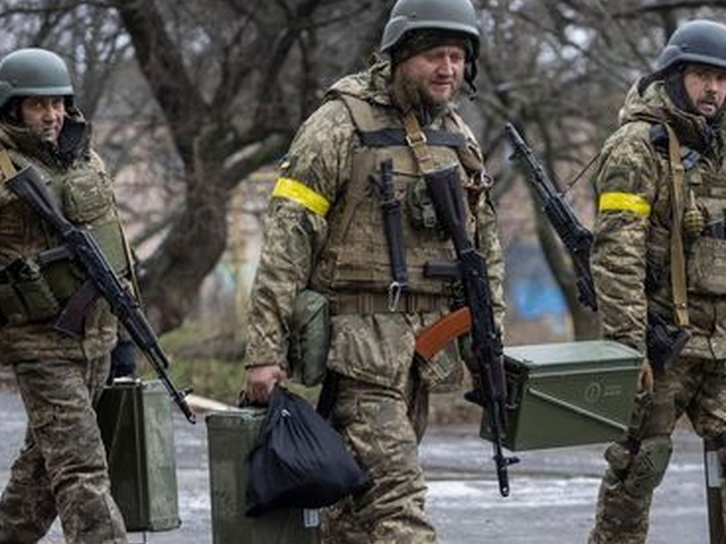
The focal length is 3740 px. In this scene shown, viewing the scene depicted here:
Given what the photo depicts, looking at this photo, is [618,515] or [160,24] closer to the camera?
[618,515]

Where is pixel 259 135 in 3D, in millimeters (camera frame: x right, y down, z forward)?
(-970, -1284, 35068)

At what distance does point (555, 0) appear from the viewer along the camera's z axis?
32.4m

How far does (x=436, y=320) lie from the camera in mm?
12593

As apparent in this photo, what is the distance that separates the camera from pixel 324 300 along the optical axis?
40.8 ft

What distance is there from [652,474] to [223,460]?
275cm

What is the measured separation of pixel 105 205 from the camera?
47.2 feet

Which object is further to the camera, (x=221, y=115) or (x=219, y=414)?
(x=221, y=115)

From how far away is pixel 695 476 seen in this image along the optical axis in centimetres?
2468

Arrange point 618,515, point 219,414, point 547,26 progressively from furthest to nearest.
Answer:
point 547,26
point 618,515
point 219,414

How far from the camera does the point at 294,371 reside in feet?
41.1

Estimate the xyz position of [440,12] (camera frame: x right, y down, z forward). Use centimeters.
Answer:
(26, -87, 1256)

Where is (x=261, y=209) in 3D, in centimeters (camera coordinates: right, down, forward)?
(-129, -79, 4749)

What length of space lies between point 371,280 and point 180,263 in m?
22.8

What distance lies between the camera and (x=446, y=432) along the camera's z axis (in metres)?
29.6

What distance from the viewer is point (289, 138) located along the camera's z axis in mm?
36285

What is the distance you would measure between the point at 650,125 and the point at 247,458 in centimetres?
290

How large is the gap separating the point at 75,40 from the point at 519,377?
3418 centimetres

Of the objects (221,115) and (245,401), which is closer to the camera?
(245,401)

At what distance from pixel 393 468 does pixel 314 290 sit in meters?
0.74

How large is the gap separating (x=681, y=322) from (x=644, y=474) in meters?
0.70

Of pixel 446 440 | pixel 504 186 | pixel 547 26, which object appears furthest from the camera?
pixel 504 186

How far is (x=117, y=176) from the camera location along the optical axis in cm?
4905
